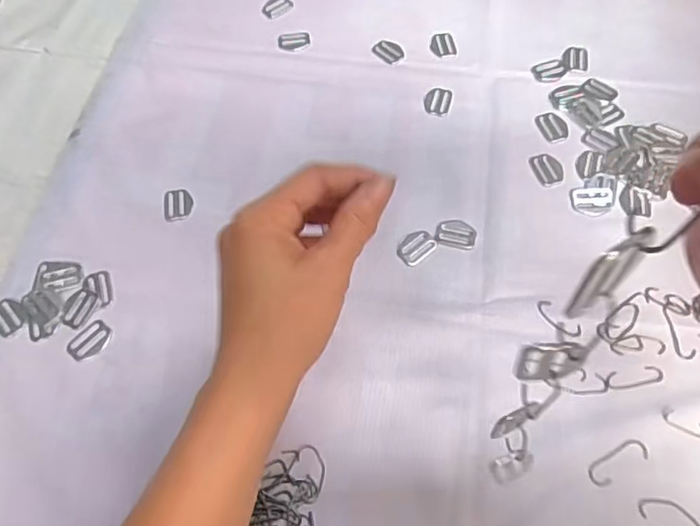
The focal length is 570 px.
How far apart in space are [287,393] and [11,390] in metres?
0.28

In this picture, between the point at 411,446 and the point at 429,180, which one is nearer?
the point at 411,446

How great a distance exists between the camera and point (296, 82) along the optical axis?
55.4 cm

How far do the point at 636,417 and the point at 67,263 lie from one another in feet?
1.48

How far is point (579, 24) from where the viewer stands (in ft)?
1.90

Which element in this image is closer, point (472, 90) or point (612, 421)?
point (612, 421)

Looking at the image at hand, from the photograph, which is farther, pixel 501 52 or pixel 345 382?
pixel 501 52

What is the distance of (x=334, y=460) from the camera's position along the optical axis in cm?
39.1

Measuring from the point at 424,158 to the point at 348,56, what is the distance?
0.14 metres

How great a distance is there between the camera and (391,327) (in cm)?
43.8

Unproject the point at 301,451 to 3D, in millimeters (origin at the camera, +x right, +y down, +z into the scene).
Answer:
(-34, 131, 395)

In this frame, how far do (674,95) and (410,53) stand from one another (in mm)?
251

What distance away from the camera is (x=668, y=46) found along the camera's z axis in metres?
0.56

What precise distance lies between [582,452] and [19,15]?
2.253 ft

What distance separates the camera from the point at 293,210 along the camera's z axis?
0.26 metres

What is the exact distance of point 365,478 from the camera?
0.39 m

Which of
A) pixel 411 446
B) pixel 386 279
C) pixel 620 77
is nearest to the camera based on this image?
pixel 411 446

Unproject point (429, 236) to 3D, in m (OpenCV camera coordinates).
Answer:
(0.066, -0.022, 0.473)

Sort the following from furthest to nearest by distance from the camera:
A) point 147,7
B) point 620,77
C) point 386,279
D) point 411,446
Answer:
point 147,7 > point 620,77 > point 386,279 > point 411,446

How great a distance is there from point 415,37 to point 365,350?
1.099ft

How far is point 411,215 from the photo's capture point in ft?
1.58

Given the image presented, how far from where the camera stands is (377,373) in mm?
419

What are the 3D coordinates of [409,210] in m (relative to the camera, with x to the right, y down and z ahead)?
(0.051, -0.044, 0.485)
